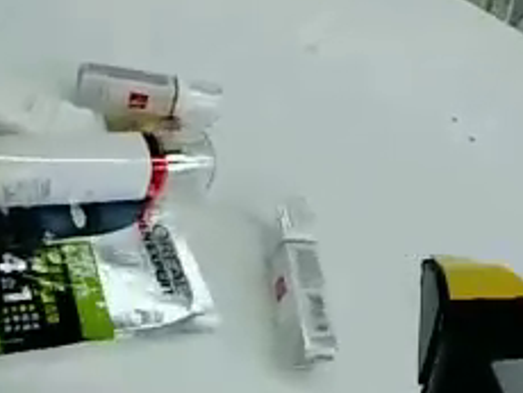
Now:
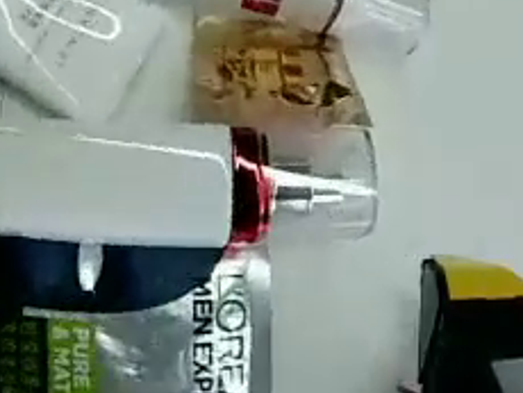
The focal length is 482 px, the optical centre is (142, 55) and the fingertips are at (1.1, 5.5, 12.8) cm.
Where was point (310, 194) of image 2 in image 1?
[184, 164]
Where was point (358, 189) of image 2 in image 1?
[205, 158]
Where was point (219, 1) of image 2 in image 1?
[116, 104]
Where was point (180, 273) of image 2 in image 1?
[127, 213]
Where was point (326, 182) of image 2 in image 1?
[190, 158]
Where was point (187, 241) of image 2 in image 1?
[126, 197]
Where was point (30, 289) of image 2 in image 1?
[45, 234]
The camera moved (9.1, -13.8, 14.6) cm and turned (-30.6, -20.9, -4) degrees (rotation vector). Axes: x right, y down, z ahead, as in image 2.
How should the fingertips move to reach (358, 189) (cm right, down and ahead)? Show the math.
Match in image 1: (205, 158)
Lens distortion: significant, but it mostly cancels in the depth
Without the rotation = (205, 158) rotated by (30.6, 20.9, 4) degrees = (413, -101)
Shift in y = -101 - 189 = -290 px
Pixels from centre = -101 - 55 = -156 px
Depth = (focal length × move down - pixels from centre × move ahead) / shift = (482 × (-13.8) - (-156) × 14.6) / (-290) = (-6651.6 - (-2277.6)) / (-290) = -4374 / (-290) = 15.1 cm
Right of the camera ≈ 7.5 cm
Down from the camera ≈ 4.7 cm
Offset = (right, down, depth) - fingertips = (7.5, 4.7, 15.1) - (1.1, 5.5, 12.8) = (6.4, -0.8, 2.3) cm
Between the fingers? no
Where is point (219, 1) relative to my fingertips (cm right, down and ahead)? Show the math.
Match in image 1: (116, 104)
Lens distortion: small
Without the rotation = (116, 104) rotated by (30.6, 20.9, 4) degrees = (314, -171)
Shift in y = -171 - 1 = -172 px
Pixels from centre = -171 - 55 = -226 px
Depth = (focal length × move down - pixels from centre × move ahead) / shift = (482 × (-13.8) - (-226) × 14.6) / (-172) = (-6651.6 - (-3299.6)) / (-172) = -3352 / (-172) = 19.5 cm
Right of the camera = (x - centre x) × depth / focal length = (219 - 142) × 19.5 / 482 = 3.1 cm
Down from the camera = (y - centre y) × depth / focal length = (1 - 55) × 19.5 / 482 = -2.2 cm
Offset = (right, down, depth) - fingertips = (3.1, -2.2, 19.5) - (1.1, 5.5, 12.8) = (2.0, -7.7, 6.7) cm
Between the fingers? no
